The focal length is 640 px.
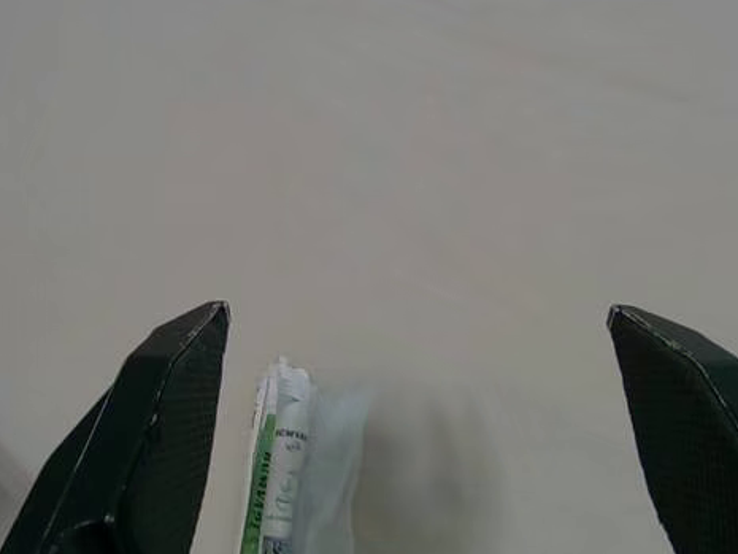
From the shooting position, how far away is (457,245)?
38.9 cm

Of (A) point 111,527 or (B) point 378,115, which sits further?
(B) point 378,115

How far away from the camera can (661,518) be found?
0.308 ft

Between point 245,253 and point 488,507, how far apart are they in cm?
19.2

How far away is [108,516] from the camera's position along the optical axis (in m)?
0.067

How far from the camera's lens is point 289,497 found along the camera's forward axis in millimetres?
307

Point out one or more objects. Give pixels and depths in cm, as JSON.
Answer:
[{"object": "tube", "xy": [276, 488], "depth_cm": 30.7}]

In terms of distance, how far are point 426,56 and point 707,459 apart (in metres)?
0.436

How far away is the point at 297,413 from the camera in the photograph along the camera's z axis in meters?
0.328

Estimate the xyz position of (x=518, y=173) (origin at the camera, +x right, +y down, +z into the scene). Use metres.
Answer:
(0.098, -0.068, 0.420)

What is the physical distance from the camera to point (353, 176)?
413 millimetres

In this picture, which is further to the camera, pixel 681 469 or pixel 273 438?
pixel 273 438

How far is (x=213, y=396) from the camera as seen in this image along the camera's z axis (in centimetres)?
10.2

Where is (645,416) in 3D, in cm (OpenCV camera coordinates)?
(4.2, 2.1, 10.0)

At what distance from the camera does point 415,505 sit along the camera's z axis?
0.314m

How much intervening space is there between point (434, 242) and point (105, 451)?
327 mm

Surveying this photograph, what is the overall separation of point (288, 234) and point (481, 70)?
20.0 cm
